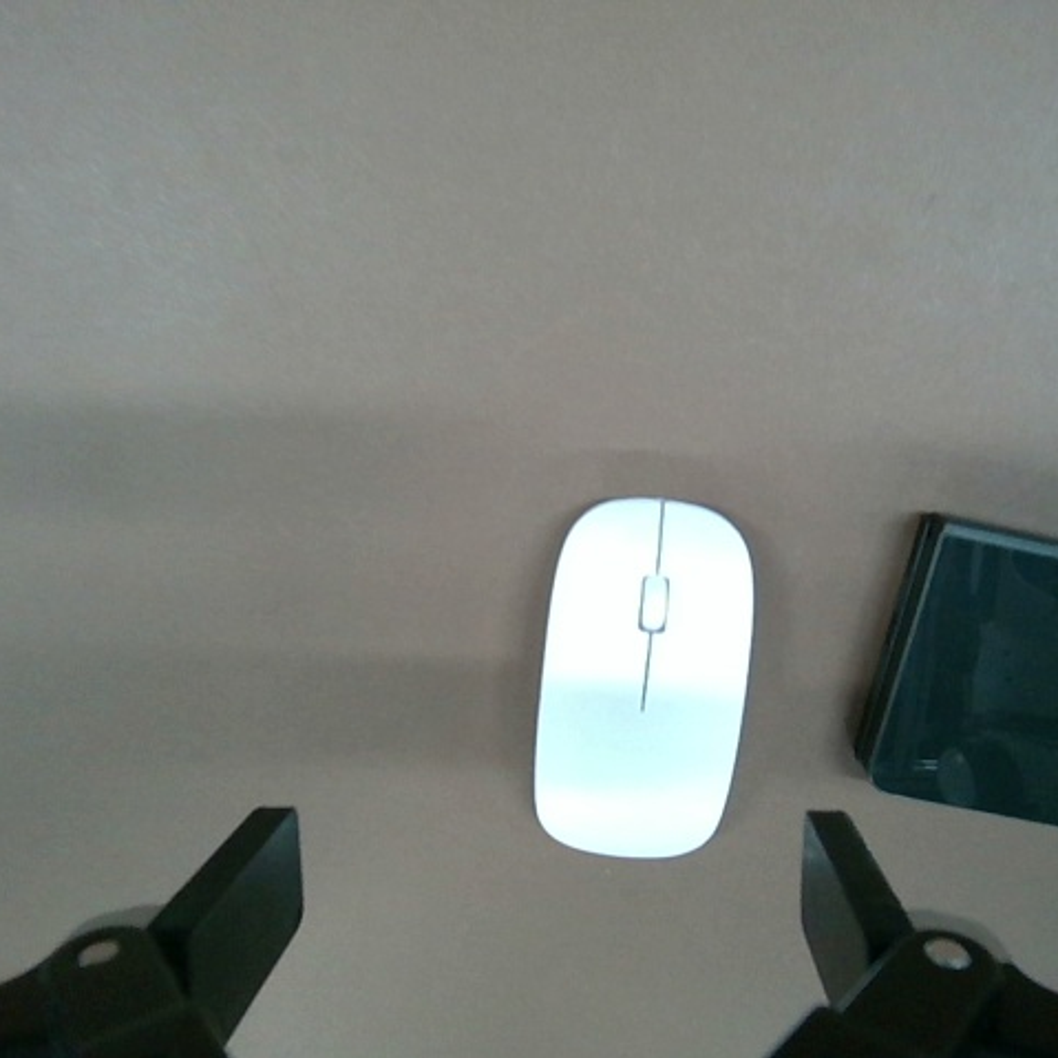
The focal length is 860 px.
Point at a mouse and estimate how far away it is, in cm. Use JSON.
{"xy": [646, 672], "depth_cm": 23.6}
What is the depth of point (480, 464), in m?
0.25
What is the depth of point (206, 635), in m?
0.26
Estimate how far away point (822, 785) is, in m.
0.27
